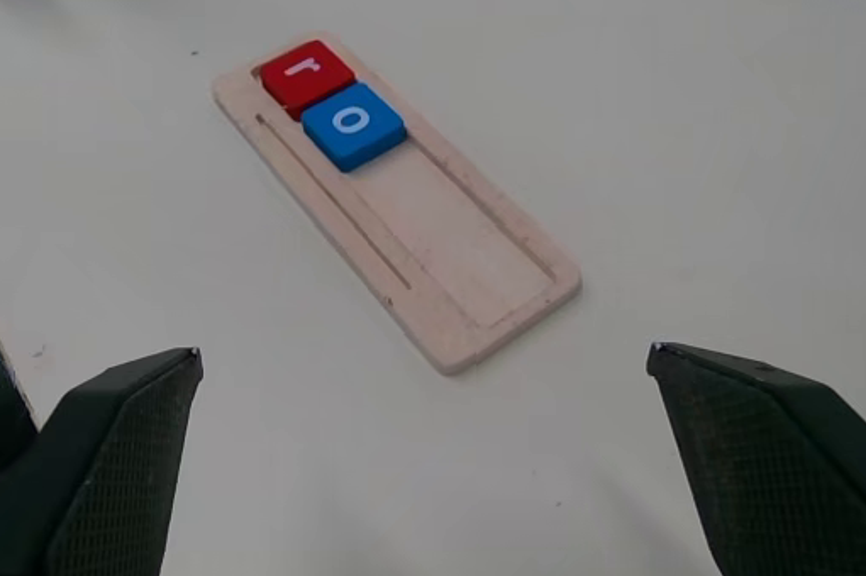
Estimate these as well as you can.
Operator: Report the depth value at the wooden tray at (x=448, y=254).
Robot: 23.3cm.
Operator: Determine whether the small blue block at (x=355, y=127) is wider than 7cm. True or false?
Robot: False.
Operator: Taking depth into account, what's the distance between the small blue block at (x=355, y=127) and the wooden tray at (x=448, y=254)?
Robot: 6.4cm.
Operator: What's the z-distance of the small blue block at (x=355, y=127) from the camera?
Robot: 25.5cm.
